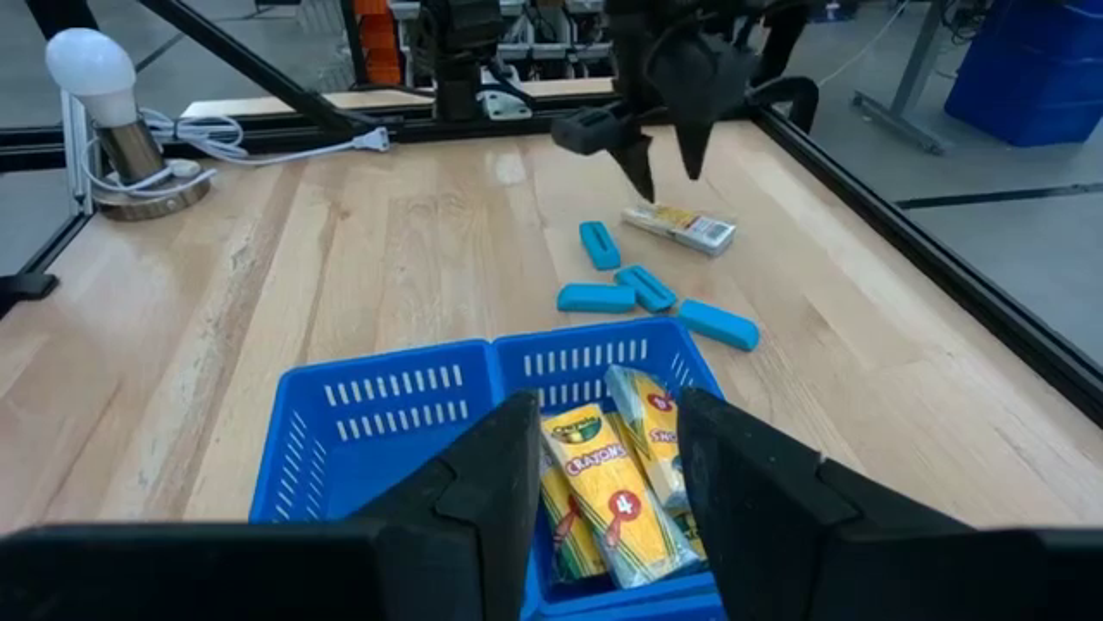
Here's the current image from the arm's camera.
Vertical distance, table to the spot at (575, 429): 4.0 cm
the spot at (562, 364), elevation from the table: 3.7 cm
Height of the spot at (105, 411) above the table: 0.0 cm
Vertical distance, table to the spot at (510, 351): 5.0 cm
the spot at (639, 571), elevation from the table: 3.5 cm
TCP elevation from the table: 18.7 cm
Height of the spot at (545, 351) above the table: 4.7 cm
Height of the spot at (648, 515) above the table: 3.8 cm
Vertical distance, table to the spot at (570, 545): 2.1 cm
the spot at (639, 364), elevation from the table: 2.8 cm
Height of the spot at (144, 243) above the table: 0.0 cm
